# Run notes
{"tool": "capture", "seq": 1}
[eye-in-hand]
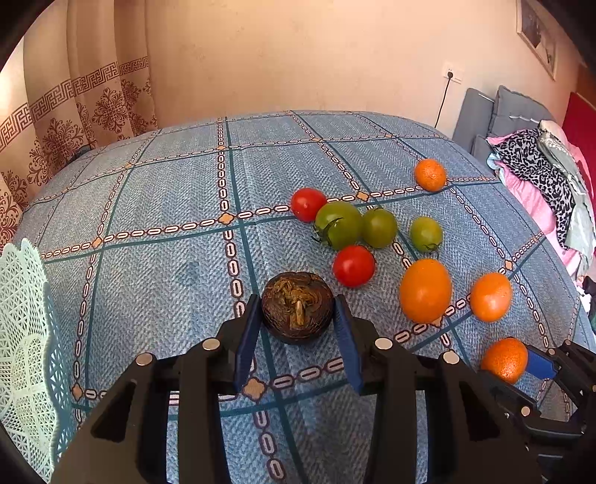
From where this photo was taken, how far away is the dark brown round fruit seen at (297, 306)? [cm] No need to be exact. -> about 10 centimetres
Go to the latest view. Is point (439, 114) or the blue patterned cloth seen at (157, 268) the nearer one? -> the blue patterned cloth seen at (157, 268)
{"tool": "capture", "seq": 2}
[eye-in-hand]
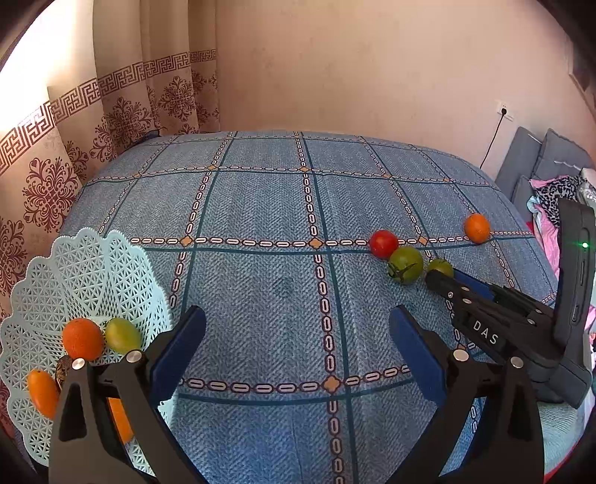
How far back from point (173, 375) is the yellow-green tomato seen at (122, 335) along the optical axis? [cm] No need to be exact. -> about 5 centimetres
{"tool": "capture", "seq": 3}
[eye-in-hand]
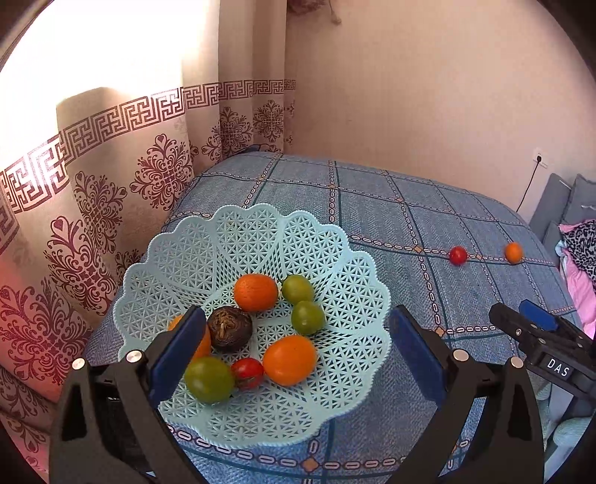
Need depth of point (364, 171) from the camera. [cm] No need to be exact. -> about 48 centimetres
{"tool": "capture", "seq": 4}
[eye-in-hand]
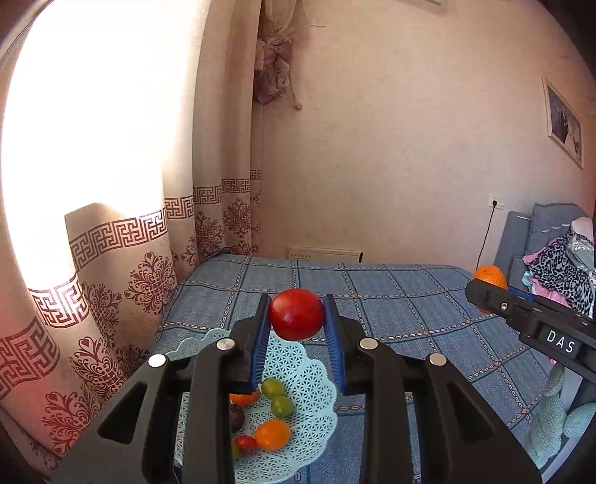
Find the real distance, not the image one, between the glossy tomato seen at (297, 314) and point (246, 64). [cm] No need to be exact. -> about 82 centimetres
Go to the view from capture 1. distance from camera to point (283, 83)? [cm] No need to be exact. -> about 81 centimetres
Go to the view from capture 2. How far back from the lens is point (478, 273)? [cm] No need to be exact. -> about 20 centimetres
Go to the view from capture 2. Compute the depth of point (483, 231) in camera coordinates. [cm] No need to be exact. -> about 22 centimetres
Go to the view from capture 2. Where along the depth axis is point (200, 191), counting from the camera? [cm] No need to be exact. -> about 25 centimetres
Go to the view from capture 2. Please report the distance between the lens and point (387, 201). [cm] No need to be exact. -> about 27 centimetres
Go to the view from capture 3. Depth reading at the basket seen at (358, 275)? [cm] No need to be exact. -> about 20 centimetres
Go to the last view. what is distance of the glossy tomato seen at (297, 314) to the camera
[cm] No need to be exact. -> about 10 centimetres
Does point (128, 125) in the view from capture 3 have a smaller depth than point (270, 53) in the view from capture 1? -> yes
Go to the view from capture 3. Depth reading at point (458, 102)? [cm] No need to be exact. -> about 74 centimetres
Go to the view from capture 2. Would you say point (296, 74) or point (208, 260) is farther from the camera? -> point (296, 74)
